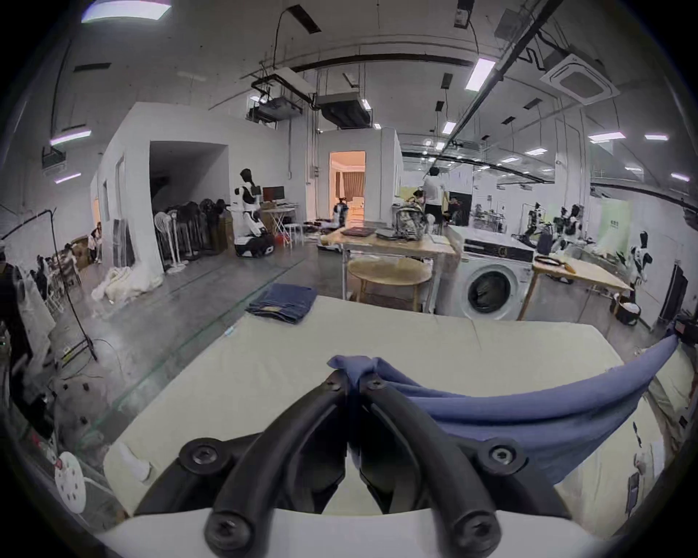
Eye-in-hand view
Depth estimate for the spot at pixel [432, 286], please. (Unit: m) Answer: 1.690 m from the camera.
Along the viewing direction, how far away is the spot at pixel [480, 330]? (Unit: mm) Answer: That's 780 mm.
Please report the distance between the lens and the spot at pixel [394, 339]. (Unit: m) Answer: Depth: 0.749 m.
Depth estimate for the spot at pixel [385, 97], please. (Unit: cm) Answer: Maybe 584.5 cm.
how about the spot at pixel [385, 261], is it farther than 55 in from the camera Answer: yes
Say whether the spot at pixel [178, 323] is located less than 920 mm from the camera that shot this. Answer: no
